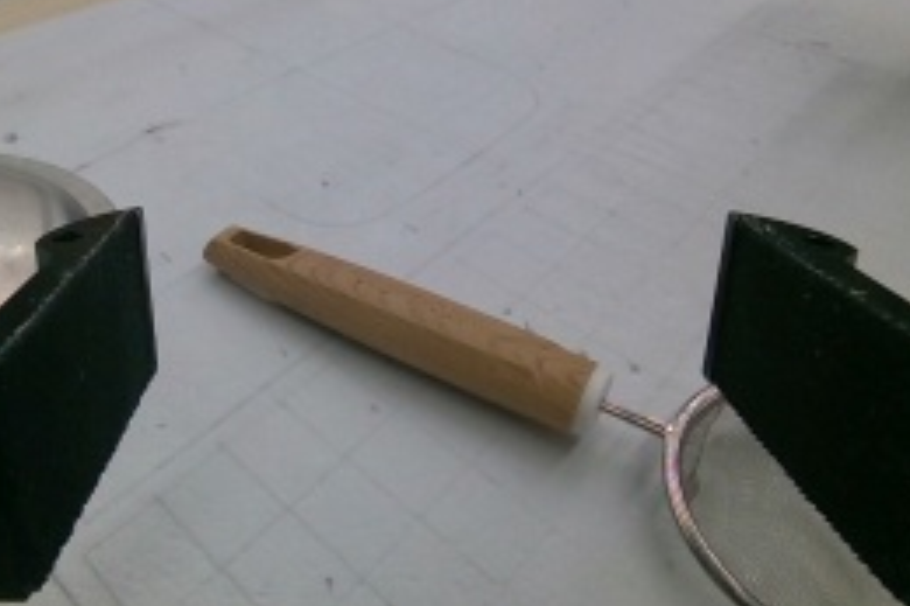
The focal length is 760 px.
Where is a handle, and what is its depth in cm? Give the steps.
Location: (404, 327)
Edges: (215, 235), (601, 408)
Size in the image = √((601 − 215)² + (408 − 235)²) = 423 px
True size ≈ 12.1 cm
Distance = focal length × true size ÷ size in the image = 760 × 12.1 ÷ 423 = 21.7 cm
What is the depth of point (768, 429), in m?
0.091
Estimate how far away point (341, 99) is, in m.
0.329
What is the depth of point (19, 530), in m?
0.069
